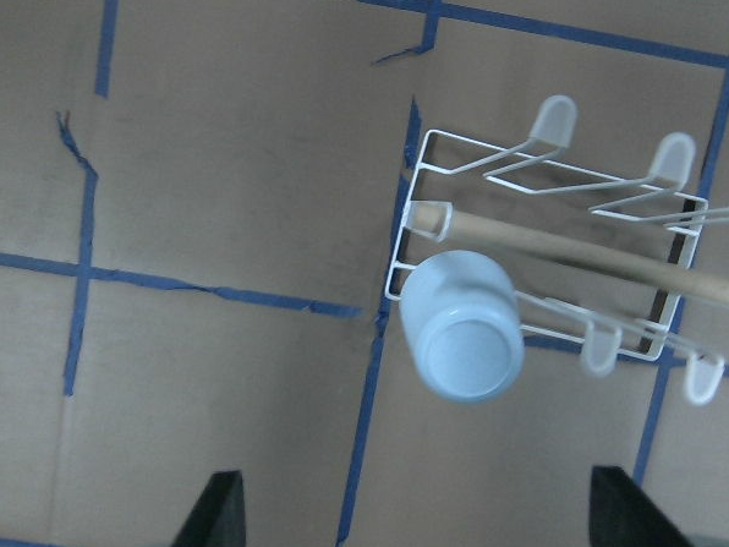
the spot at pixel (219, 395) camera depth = 462 millimetres
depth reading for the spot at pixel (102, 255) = 446 millimetres
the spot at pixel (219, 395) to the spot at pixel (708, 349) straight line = 403 millimetres
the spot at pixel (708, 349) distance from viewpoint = 459 millimetres
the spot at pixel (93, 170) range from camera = 437 millimetres
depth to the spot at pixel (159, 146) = 435 millimetres
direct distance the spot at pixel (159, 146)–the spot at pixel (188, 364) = 172 millimetres
